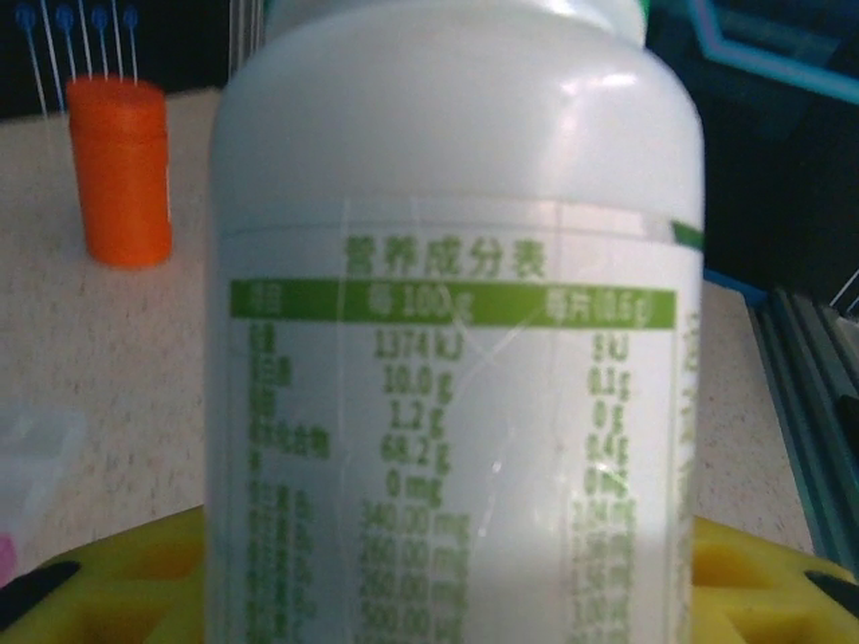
Assuming the small orange cylindrical bottle at (x=117, y=117) and the label at (x=458, y=392) were identical in real size, which would cover more pixels, the small orange cylindrical bottle at (x=117, y=117) or the label at (x=458, y=392)? the label
If you packed items into a bag while scanning the picture left to right, would the small orange cylindrical bottle at (x=117, y=117) go in after the label at (x=458, y=392)? no
Sorting objects by depth in ascending order, with depth measured from the camera, which comes last, the label at (x=458, y=392) or the small orange cylindrical bottle at (x=117, y=117)? the small orange cylindrical bottle
To push the small orange cylindrical bottle at (x=117, y=117) away from the label at (x=458, y=392), should I put my hand on the left or right side of the small orange cylindrical bottle at (x=117, y=117), as seen from the camera? right
Using the usual image convention with the origin at the top-left corner, which has a greater row index: the label at (x=458, y=392) or the small orange cylindrical bottle at (x=117, y=117)? the label
